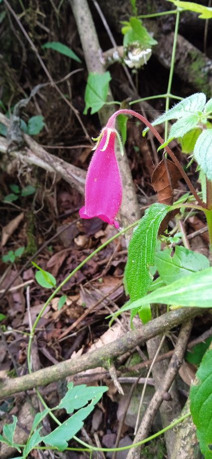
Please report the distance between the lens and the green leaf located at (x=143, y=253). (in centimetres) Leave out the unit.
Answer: 17.5
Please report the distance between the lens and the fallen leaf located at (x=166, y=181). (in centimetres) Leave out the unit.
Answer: 19.6
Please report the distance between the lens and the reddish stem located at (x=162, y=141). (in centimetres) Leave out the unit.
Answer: 17.7
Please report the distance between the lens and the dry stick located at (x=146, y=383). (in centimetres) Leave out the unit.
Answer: 24.0
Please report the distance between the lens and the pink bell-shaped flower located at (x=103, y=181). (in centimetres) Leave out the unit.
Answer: 19.0
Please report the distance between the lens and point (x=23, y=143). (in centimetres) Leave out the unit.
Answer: 35.1
